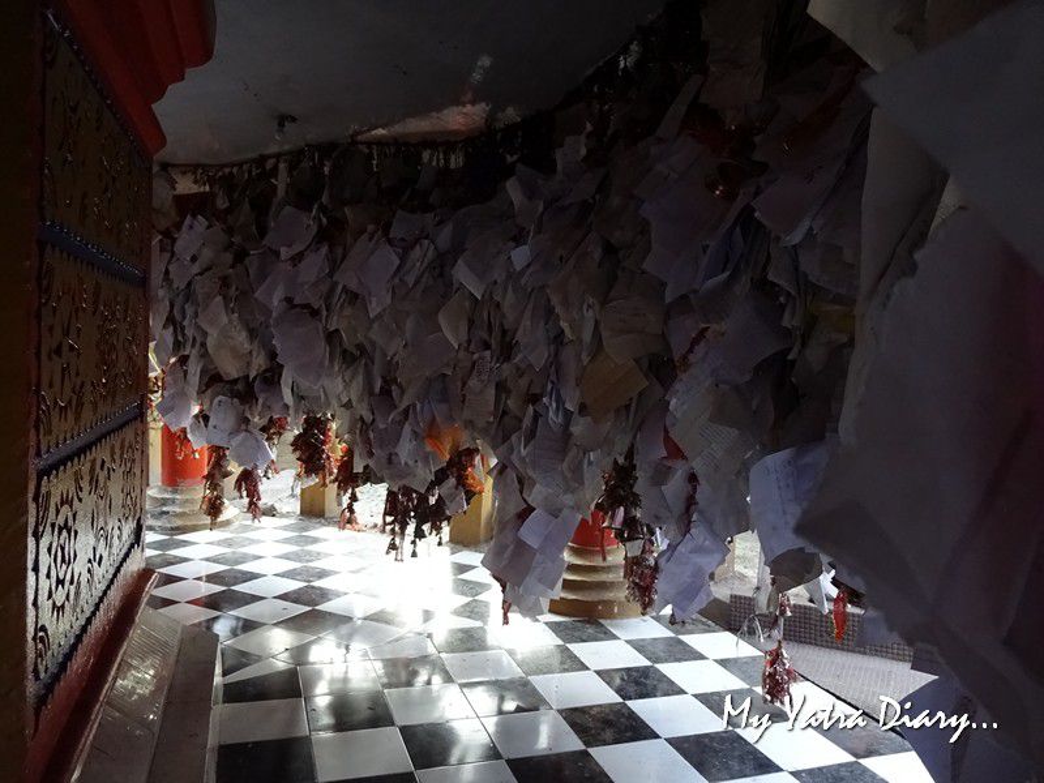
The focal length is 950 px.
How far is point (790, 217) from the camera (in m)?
2.393
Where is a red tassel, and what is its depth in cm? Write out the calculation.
Position in the image: (215, 483)
Edges: (210, 526), (219, 446)
Size in pixels = √((219 - 210)² + (526 - 446)²) = 81 px
True size ≈ 38.0 cm
Depth = focal length · true size / size in pixels = 950 · 38.0 / 81 = 445.7 cm
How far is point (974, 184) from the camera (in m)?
1.708
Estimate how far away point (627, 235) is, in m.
2.946
